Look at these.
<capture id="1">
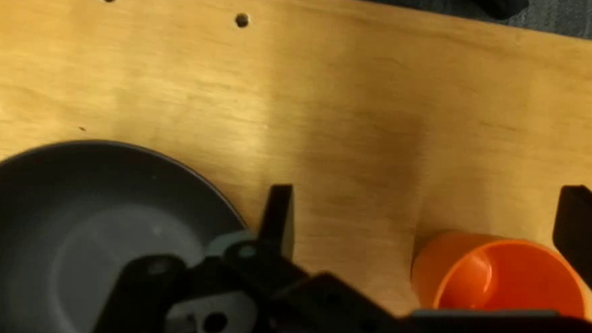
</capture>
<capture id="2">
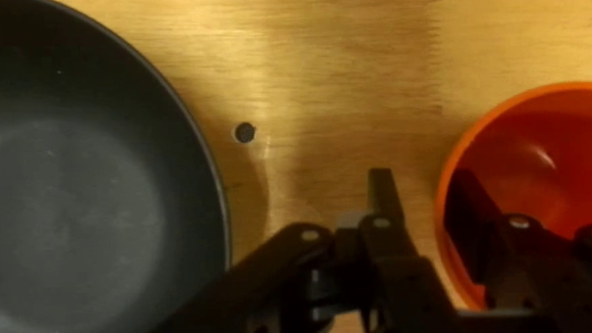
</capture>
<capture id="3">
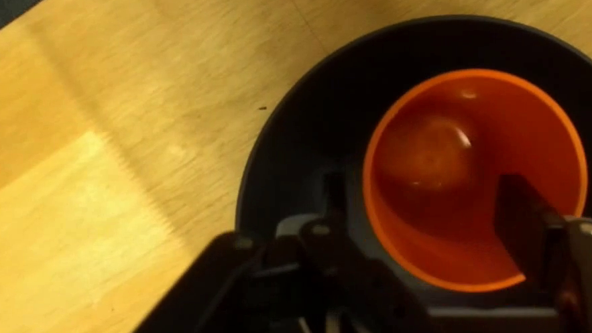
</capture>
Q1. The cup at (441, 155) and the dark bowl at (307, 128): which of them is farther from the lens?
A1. The cup.

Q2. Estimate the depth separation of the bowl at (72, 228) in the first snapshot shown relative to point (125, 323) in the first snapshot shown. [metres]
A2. About 0.21 meters.

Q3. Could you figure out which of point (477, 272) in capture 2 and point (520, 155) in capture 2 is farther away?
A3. Point (520, 155) in capture 2.

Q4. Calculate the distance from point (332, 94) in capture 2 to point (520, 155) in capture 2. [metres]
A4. About 0.09 meters.

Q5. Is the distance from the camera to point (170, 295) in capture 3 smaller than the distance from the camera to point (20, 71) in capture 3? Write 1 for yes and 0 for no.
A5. 1

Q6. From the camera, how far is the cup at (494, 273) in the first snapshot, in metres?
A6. About 0.31 meters.

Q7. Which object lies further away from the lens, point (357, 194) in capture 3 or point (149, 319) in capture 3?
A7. Point (357, 194) in capture 3.

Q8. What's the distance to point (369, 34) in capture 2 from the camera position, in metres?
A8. About 0.22 meters.

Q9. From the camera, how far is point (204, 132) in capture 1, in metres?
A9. About 0.31 meters.

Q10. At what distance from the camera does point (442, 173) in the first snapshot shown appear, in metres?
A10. About 0.31 meters.

